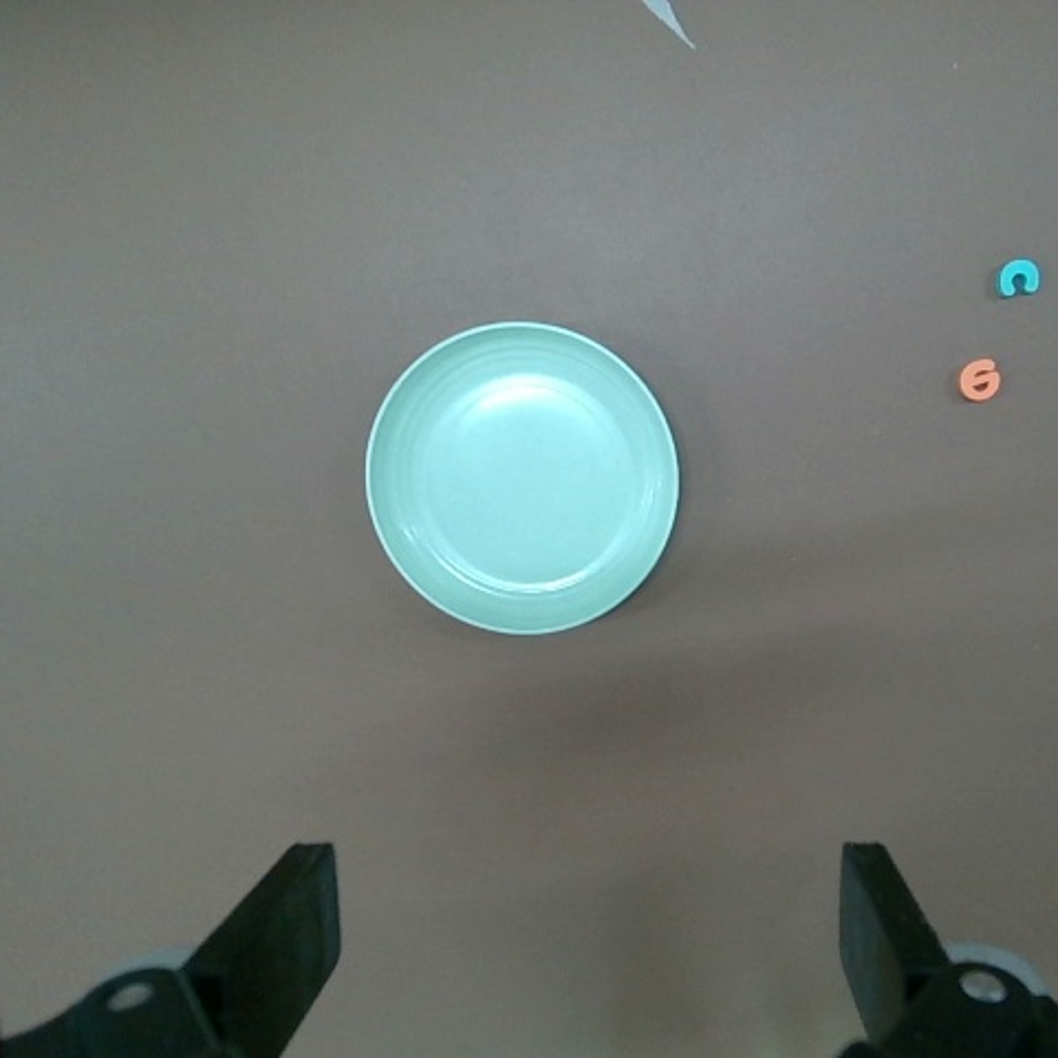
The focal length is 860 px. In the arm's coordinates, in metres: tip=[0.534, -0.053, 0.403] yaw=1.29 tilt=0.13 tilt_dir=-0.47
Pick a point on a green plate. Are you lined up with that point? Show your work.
Green plate: pixel (521, 477)
Spot straight below the gripper: (644, 506)
Offset right in the image ≈ -0.080 m
Offset up in the image ≈ 0.020 m
Image right, in the arm's axes = (cos(yaw), sin(yaw)) = (cos(1.29), sin(1.29)) = (0.277, 0.961)
Image up, in the arm's axes = (-sin(yaw), cos(yaw)) = (-0.961, 0.277)
Move = offset right × image right + offset up × image up = -0.080 × (0.277, 0.961) + 0.020 × (-0.961, 0.277) = (-0.041, -0.071) m
New position = tip + move = (0.534, -0.053) + (-0.041, -0.071) = (0.493, -0.124) m
Distance to move = √((-0.041)² + (-0.071)²) = 0.082 m
Lined up (within 0.02 m)? 0.082 ≥ 0.02, so no
